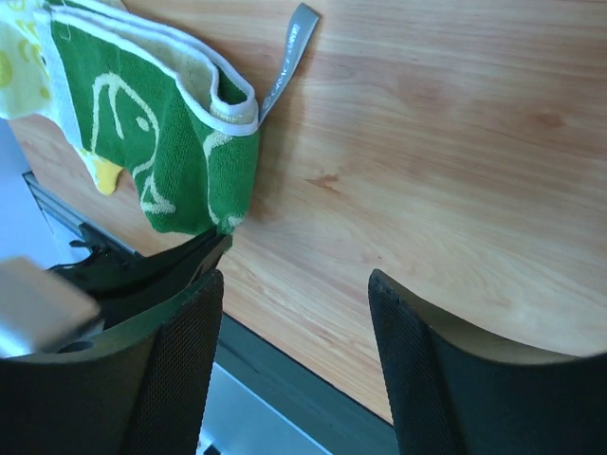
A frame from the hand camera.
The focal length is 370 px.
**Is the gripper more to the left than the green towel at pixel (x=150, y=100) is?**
no

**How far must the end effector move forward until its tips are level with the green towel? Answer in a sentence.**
I'd say 0.137m.

